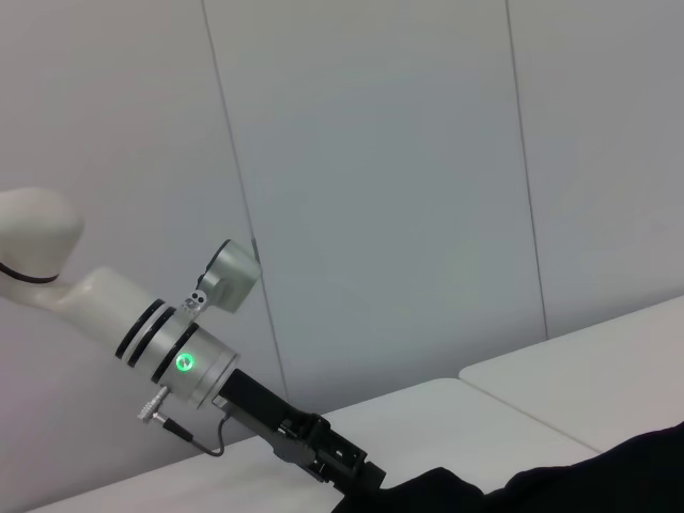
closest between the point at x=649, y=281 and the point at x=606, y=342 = The point at x=606, y=342
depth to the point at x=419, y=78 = 33 inches
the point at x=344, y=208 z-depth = 33 inches
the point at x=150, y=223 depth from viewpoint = 30 inches
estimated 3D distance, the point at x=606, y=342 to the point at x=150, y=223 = 23 inches
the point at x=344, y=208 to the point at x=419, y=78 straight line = 8 inches
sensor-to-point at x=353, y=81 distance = 32 inches
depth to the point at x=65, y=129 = 28 inches
